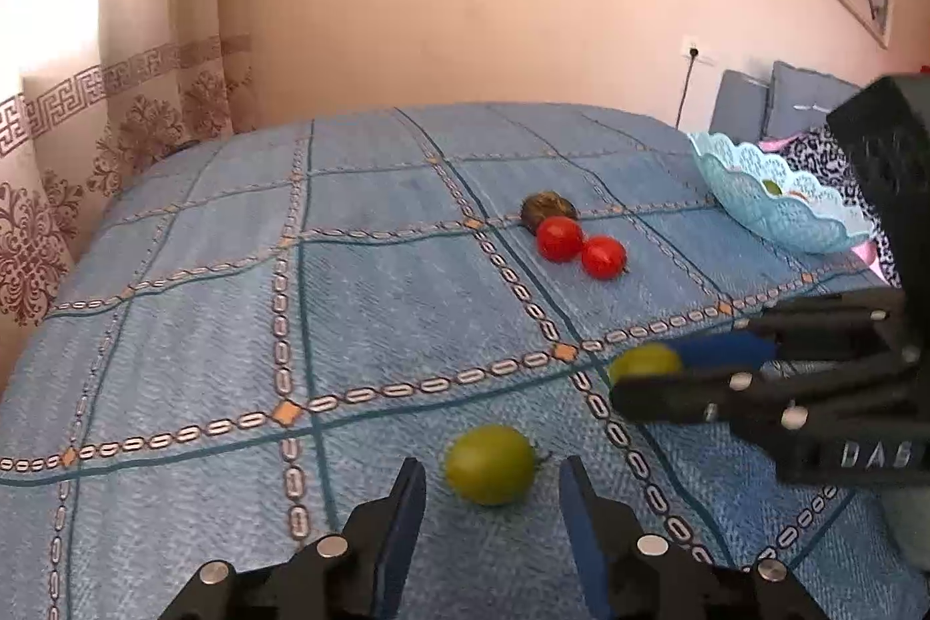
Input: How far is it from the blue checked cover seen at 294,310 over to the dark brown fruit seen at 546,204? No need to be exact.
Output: ~7 in
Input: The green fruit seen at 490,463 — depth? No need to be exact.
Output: ~5 in
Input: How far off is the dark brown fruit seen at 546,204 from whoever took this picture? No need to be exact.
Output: ~10 in
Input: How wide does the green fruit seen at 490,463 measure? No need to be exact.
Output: ~1 in
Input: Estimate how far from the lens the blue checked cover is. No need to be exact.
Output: ~7 in
